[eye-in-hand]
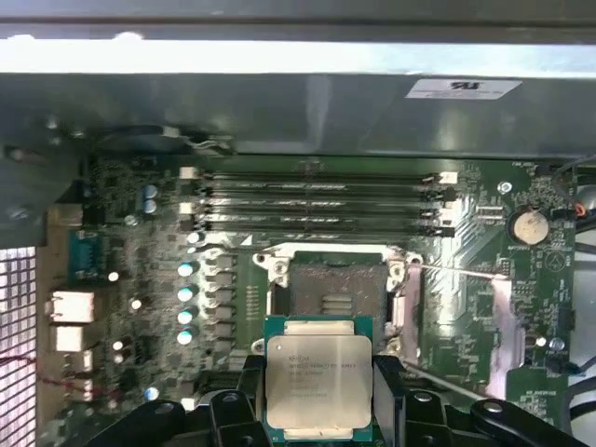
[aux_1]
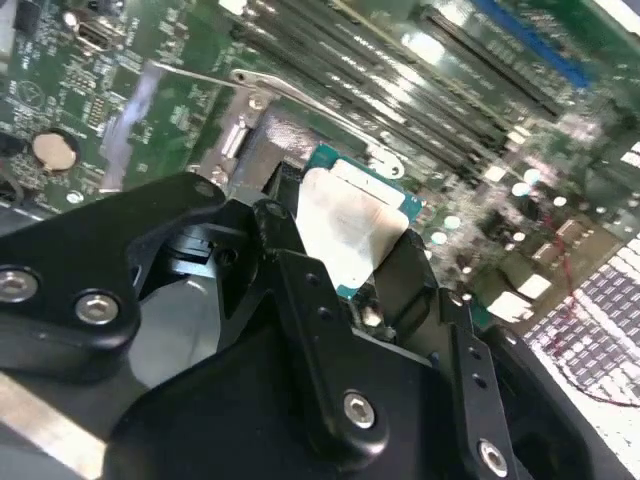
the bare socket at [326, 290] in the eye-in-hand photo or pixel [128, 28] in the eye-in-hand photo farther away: the bare socket at [326, 290] in the eye-in-hand photo
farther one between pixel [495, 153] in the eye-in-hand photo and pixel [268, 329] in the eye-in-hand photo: pixel [495, 153] in the eye-in-hand photo
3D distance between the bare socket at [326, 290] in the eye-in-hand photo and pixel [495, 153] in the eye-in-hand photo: 12.8 centimetres
